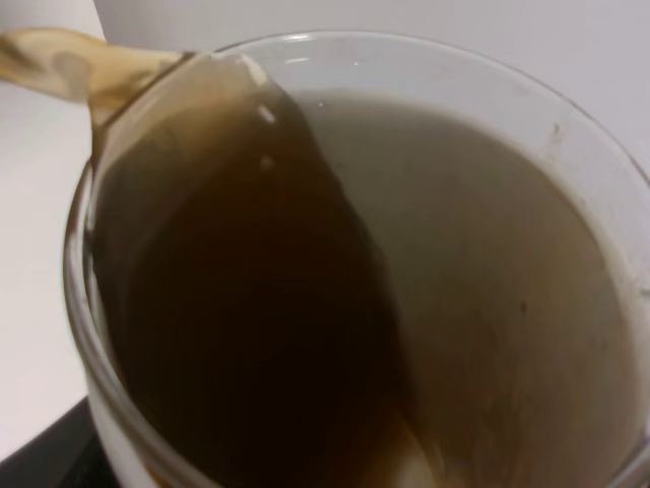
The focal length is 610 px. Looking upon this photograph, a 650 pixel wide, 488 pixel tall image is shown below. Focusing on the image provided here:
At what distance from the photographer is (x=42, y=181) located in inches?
9.17

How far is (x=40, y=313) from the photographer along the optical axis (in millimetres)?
233

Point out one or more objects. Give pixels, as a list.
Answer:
- brown beverage [254, 336]
- drink [508, 234]

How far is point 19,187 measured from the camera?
0.226 meters

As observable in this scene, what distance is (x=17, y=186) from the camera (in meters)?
0.225
